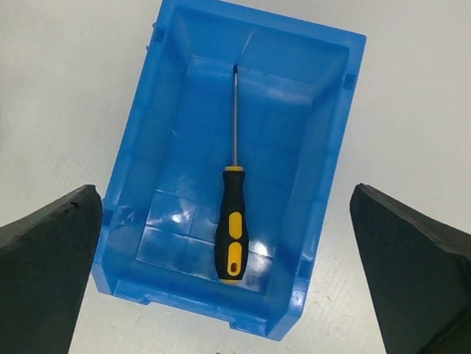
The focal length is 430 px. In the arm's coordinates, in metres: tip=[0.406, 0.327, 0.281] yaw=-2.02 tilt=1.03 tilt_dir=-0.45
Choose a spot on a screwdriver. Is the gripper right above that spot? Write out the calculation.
Screwdriver: pixel (231, 232)
Spot straight below the gripper: (228, 201)
Gap right in the image ≈ 0.002 m
Gap up in the image ≈ -0.028 m
Image right, in the arm's axes = (cos(yaw), sin(yaw)) = (cos(-2.02), sin(-2.02)) = (-0.434, -0.901)
Image up, in the arm's axes = (-sin(yaw), cos(yaw)) = (0.901, -0.434)
Move = gap right * image right + gap up * image up = 0.002 * (-0.434, -0.901) + (-0.028) * (0.901, -0.434) = (-0.026, 0.010) m
Target = tip + move = (0.406, 0.327) + (-0.026, 0.010) = (0.380, 0.337) m
Distance to move = sqrt((-0.026)^2 + 0.010^2) = 0.028 m
Lined up (within 0.02 m)? 0.028 >= 0.02, so no
